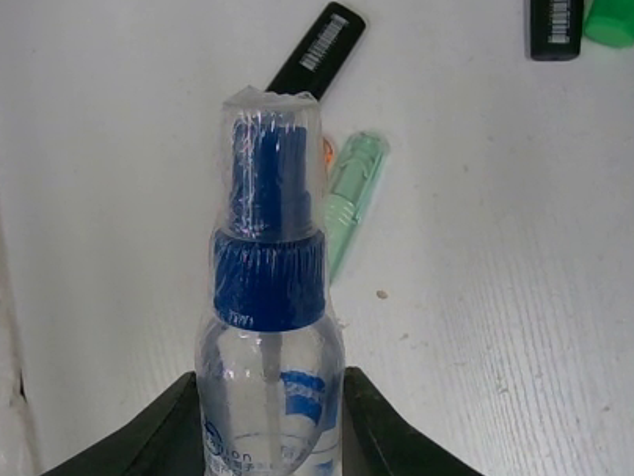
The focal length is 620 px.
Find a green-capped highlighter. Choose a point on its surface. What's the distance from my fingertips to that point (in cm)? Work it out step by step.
Where the fingertips would meet: at (274, 385), depth ~ 14.9 cm
Green-capped highlighter: at (353, 175), depth ~ 31.6 cm
Forward = object depth - fingertip depth = 31.6 - 14.9 = 16.7 cm
Right of the fingertips ~ 3.4 cm
Down from the fingertips ~ -8.5 cm
Distance = sqrt(forward**2 + right**2 + down**2) = sqrt(16.7**2 + 3.4**2 + (-8.5)**2) = 19.0 cm
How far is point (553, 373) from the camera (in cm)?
31.3
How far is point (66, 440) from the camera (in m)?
0.344
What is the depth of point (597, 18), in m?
0.302
